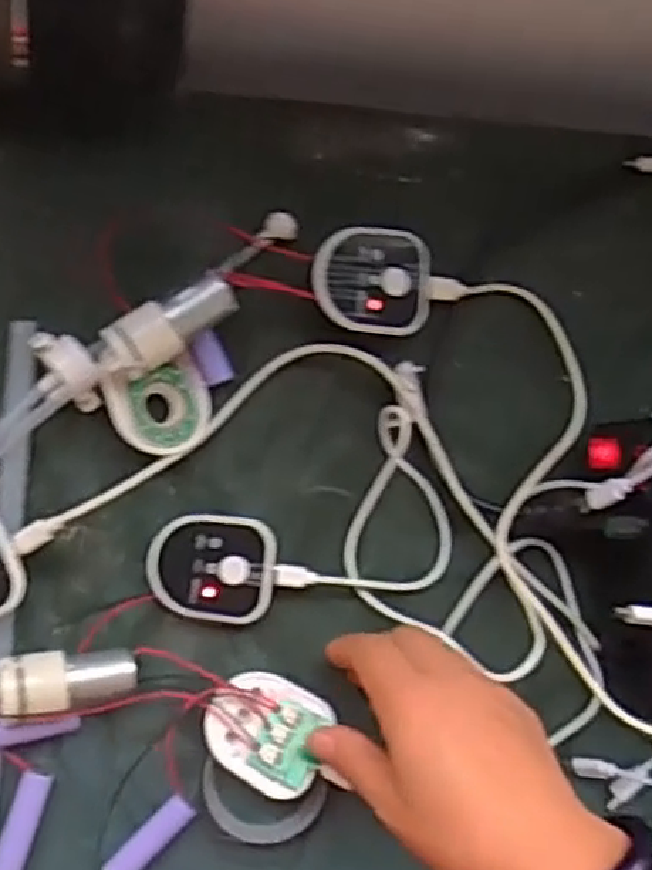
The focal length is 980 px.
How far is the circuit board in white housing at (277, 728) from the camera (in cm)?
46.6
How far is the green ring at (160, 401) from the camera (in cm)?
46.8
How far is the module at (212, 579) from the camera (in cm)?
47.4
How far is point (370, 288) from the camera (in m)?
0.475
